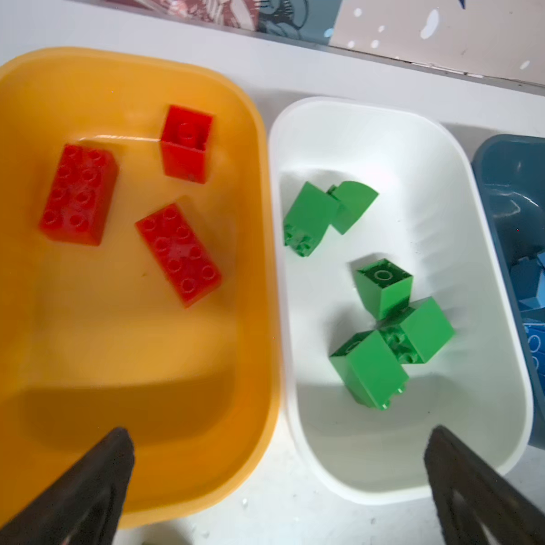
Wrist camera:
Which direction, right or left, would a robot push the small green lego at [383, 282] to get it to the yellow-orange container at [59, 347]?
Answer:
left
The white rounded plastic tub at [334, 141] stays where it is. Does the yellow-orange container at [59, 347] need to move up or down in the image to get there?
Answer:
up
In the image, should the green hollow-backed plastic brick at [371, 371] move up or down to reach the white rounded plastic tub at [334, 141]?
Answer:
up
